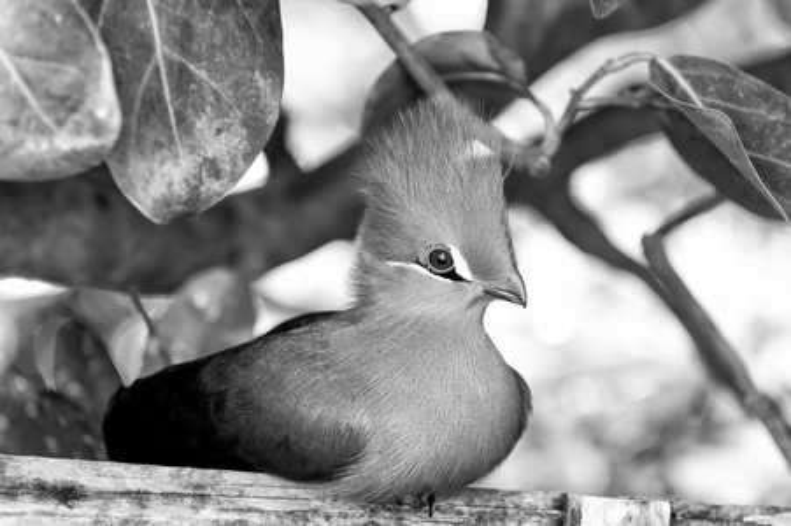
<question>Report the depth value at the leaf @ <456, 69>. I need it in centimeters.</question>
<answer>approximately 92.9 cm</answer>
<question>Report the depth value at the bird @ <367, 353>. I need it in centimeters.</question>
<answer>approximately 83.1 cm</answer>
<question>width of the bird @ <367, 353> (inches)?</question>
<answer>approximately 3.8 in</answer>
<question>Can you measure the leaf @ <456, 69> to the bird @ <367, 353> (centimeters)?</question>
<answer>approximately 16.9 cm</answer>
